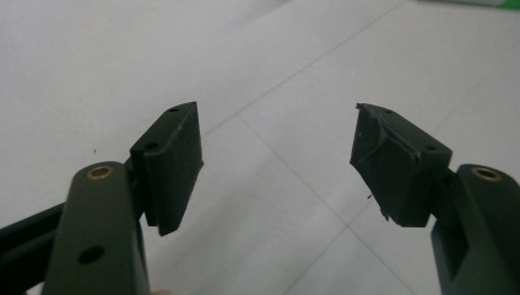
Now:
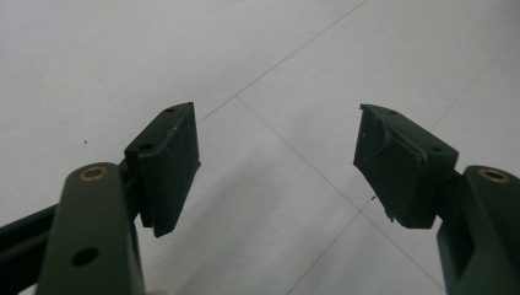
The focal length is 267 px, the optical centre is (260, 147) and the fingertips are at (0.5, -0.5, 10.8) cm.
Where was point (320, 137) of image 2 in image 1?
[313, 155]
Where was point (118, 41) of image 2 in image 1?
[129, 57]
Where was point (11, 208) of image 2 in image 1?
[21, 210]
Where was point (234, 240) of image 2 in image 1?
[229, 249]
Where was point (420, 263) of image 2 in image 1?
[400, 276]
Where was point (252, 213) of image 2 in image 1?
[247, 223]
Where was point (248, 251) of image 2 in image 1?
[242, 259]
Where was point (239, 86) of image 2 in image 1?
[240, 105]
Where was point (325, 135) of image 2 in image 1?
[318, 154]
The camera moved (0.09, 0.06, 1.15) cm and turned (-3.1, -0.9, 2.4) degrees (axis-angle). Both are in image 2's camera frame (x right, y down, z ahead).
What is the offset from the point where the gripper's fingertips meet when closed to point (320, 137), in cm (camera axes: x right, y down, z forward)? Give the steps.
In image 1: (313, 155)
Lens distortion: small
With the camera's turn undone = (313, 155) rotated by (3.1, 0.9, -2.4) degrees = (317, 138)
Disparity in x = 317 - 320 = -3 px, too small to triangulate
Depth ≈ 14.8 cm
Right of the camera = (x - centre x) · depth / focal length = (320 - 260) · 14.8 / 267 = 3.3 cm
Down from the camera = (y - centre y) · depth / focal length = (137 - 147) · 14.8 / 267 = -0.6 cm
From the fingertips = (right, down, depth) - fingertips = (3.3, -0.6, 14.8) - (0.5, -0.5, 10.8) = (2.8, -0.1, 4.0) cm
Between the fingers? no
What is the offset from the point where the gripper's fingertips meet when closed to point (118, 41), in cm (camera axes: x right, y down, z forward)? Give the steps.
In image 1: (129, 57)
Lens distortion: small
With the camera's turn undone = (129, 57) rotated by (3.1, 0.9, -2.4) degrees = (128, 47)
Disparity in x = 128 - 118 = 10 px
Pixels from centre = 128 - 260 = -132 px
Depth = (focal length · move right - pixels from centre · move ahead) / disparity = (267 · 0.09 - (-132) · 1.15) / 10 = (24.03 - (-151.8)) / 10 = 175.83 / 10 = 17.6 cm
Right of the camera = (x - centre x) · depth / focal length = (118 - 260) · 17.6 / 267 = -9.4 cm
Down from the camera = (y - centre y) · depth / focal length = (41 - 147) · 17.6 / 267 = -7.0 cm
From the fingertips = (right, down, depth) - fingertips = (-9.4, -7.0, 17.6) - (0.5, -0.5, 10.8) = (-9.9, -6.5, 6.8) cm
Between the fingers? no
